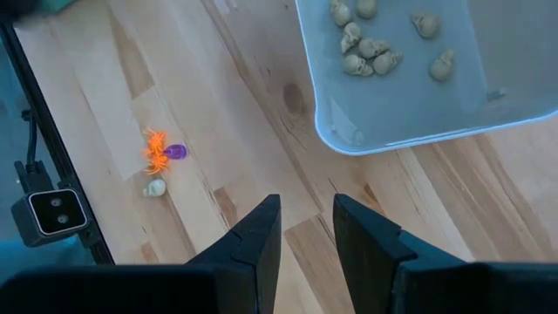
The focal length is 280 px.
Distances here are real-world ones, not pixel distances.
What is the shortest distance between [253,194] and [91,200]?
18.7 cm

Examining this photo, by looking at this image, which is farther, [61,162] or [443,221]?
[61,162]

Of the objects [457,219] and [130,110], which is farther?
[130,110]

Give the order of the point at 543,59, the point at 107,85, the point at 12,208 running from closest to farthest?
1. the point at 543,59
2. the point at 12,208
3. the point at 107,85

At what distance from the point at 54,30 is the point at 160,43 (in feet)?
0.47

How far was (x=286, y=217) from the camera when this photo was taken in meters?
0.26

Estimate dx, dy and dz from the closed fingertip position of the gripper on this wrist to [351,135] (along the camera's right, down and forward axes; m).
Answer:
(0.047, -0.037, 0.134)

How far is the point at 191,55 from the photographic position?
0.28m

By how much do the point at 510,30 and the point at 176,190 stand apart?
31.7 centimetres

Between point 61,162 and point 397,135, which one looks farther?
point 61,162

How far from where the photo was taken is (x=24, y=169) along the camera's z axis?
0.926ft

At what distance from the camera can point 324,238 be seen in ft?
0.82

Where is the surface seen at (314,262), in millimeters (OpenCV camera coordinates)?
(26, 93, 252)

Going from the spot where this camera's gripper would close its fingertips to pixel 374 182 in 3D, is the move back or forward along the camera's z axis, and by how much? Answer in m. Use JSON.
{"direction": "forward", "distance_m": 0.132}

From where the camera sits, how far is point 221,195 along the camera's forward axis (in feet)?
0.90

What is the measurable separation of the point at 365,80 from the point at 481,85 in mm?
88

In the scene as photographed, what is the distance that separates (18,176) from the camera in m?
0.28

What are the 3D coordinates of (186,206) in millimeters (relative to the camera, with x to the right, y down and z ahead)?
(-98, 48, 281)

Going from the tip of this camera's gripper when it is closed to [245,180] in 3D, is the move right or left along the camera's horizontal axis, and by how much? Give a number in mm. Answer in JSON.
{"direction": "left", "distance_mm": 47}

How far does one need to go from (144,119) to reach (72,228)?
128 mm

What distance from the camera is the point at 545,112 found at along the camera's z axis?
0.14 m

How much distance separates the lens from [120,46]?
11.81 inches

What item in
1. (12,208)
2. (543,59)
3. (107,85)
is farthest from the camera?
(107,85)

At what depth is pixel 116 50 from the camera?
0.989ft

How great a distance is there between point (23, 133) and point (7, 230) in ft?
0.35

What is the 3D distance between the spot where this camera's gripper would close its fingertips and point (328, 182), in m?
0.14

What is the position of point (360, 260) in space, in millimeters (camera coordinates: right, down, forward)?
(21, 28, 78)
